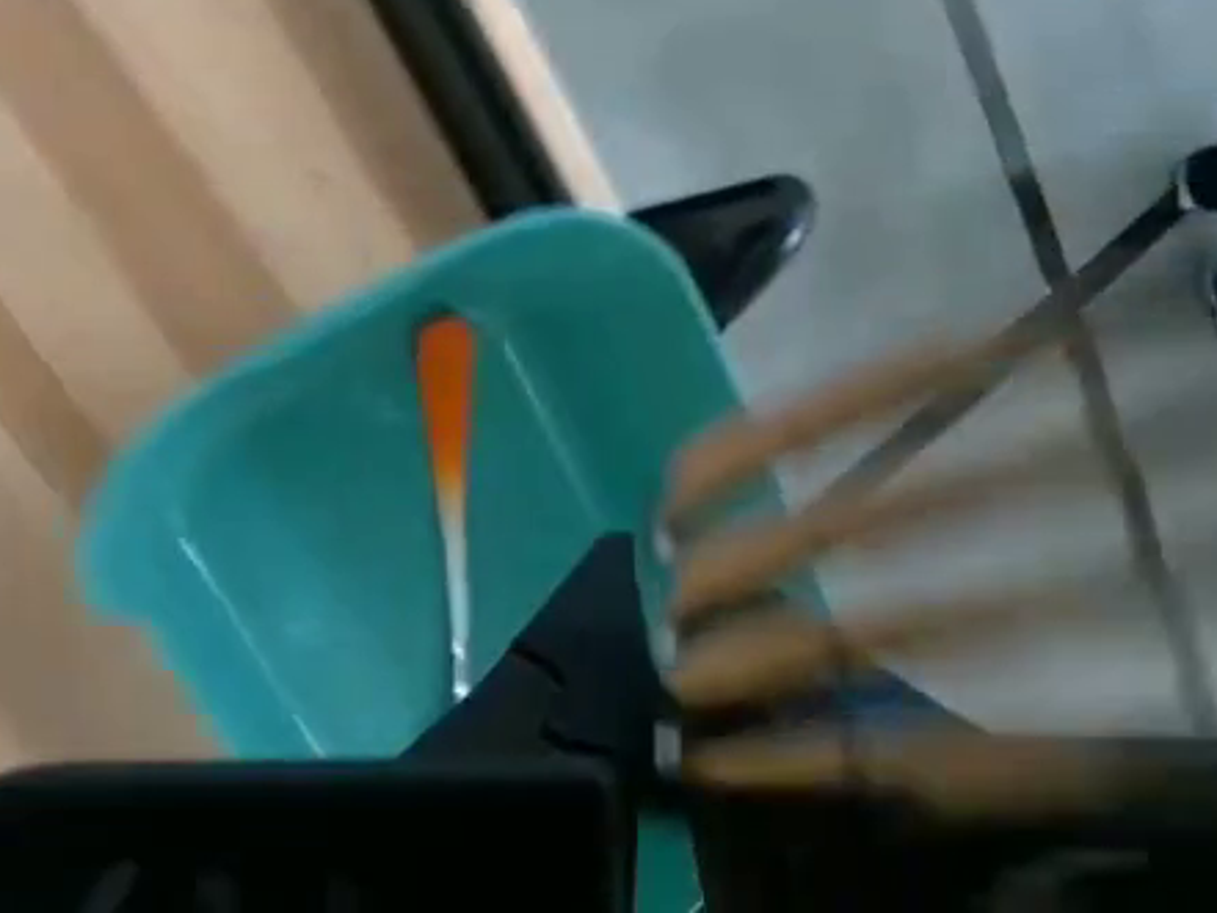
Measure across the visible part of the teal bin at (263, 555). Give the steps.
Actual size ≈ 16.2 cm
Edge pixels: (177, 672), (665, 250)
Size in the image = sqrt((665 - 177)^2 + (672 - 250)^2) = 645 px
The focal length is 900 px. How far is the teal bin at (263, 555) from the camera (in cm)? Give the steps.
Depth = focal length * actual size / size in the image = 900 * 16.2 / 645 = 22.6 cm
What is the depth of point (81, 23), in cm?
22.5
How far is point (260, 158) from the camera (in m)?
0.246
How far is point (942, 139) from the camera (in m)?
1.519
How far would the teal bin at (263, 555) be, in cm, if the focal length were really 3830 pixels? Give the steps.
Depth = focal length * actual size / size in the image = 3830 * 16.2 / 645 = 96.2 cm
